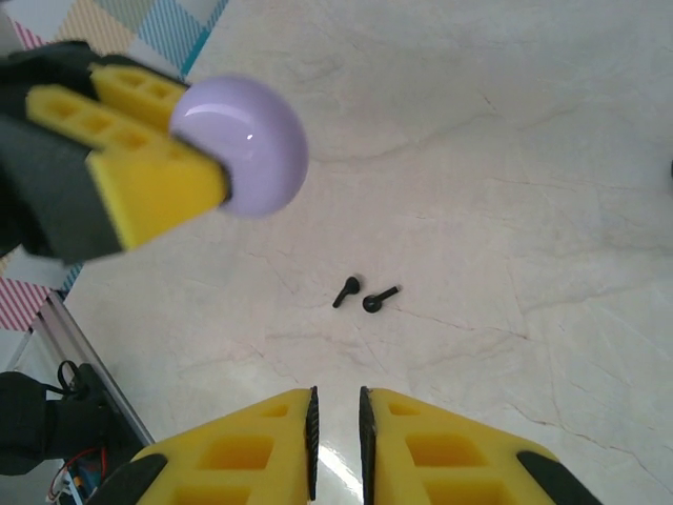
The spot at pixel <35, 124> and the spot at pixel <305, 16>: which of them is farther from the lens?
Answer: spot at pixel <305, 16>
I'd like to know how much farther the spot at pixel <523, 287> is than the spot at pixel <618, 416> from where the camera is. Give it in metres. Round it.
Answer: 0.05
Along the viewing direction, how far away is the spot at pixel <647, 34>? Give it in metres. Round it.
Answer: 0.30
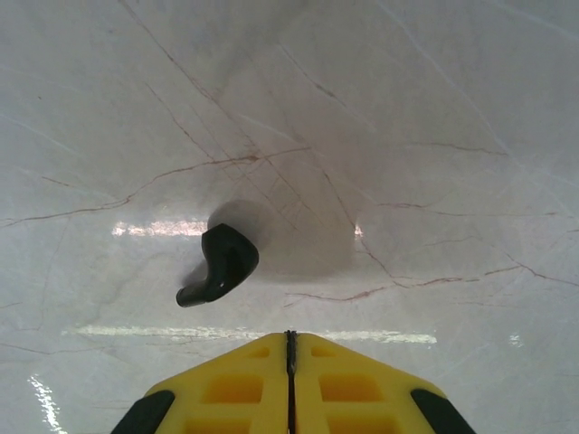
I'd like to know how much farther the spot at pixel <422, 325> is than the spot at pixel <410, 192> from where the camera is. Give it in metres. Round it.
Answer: 0.02
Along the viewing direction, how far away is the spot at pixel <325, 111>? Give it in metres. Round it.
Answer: 0.08
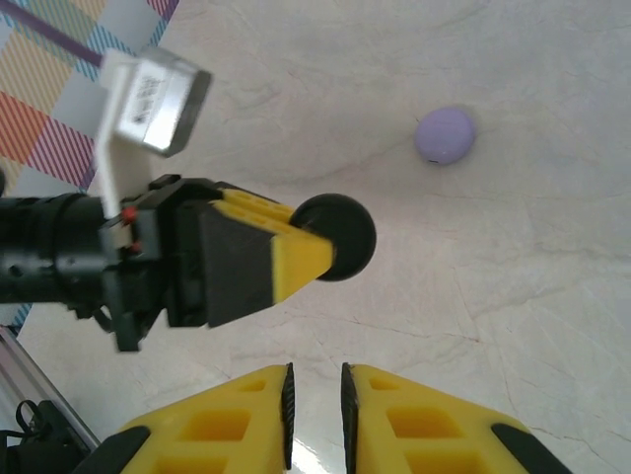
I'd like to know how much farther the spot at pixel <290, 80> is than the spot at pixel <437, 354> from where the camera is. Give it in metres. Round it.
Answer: 0.17
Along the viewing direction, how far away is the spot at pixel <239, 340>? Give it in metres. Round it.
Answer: 0.39
